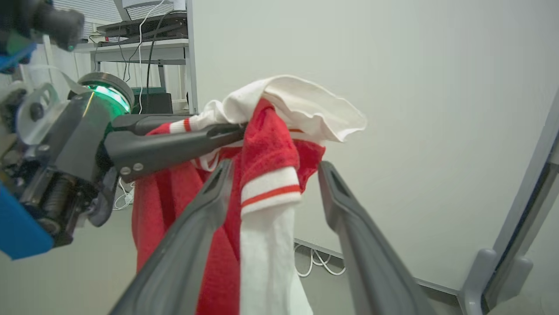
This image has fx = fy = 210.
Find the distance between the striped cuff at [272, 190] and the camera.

I'd estimate 8.8 cm.

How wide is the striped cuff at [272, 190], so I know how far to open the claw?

I'd say 1.4 cm.

